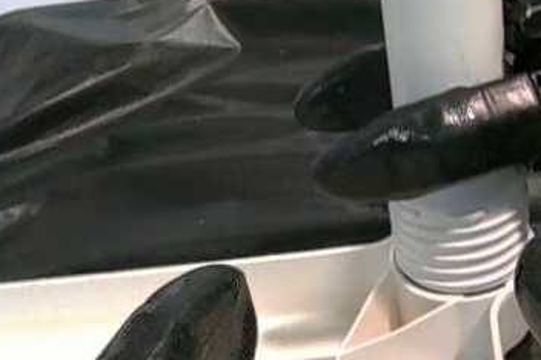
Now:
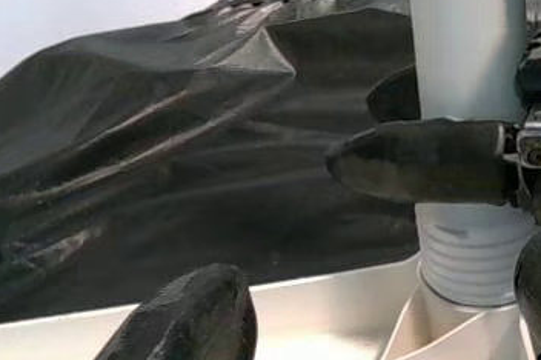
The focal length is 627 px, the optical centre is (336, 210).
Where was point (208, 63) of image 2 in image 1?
[153, 38]
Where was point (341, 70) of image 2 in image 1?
[286, 44]
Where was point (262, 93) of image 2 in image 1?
[205, 67]
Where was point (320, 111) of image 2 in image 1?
[262, 85]
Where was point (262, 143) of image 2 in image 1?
[203, 116]
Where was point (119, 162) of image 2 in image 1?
[58, 135]
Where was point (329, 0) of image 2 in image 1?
out of view
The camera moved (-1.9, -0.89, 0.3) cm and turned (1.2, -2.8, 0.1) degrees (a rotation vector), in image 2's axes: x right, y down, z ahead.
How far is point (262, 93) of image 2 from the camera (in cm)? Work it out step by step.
Match in image 1: (205, 67)
Lens distortion: small
Without the rotation = (205, 67) rotated by (-1.2, 2.8, -0.1) degrees = (237, 82)
Parallax in x = 237 − 262 = -25 px
Pixels from centre = 237 − 336 = -99 px
Depth = (focal length × move right − pixels from centre × move ahead) / parallax = (627 × (-1.9) − (-99) × 0.3) / (-25) = (-1191.3 − (-29.7)) / (-25) = -1161.6 / (-25) = 46.5 cm
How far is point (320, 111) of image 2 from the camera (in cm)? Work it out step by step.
Match in image 1: (262, 85)
Lens distortion: small
Without the rotation = (262, 85) rotated by (-1.2, 2.8, -0.1) degrees = (293, 99)
Parallax in x = 293 − 320 = -27 px
Pixels from centre = 293 − 336 = -43 px
Depth = (focal length × move right − pixels from centre × move ahead) / parallax = (627 × (-1.9) − (-43) × 0.3) / (-27) = (-1191.3 − (-12.9)) / (-27) = -1178.4 / (-27) = 43.6 cm
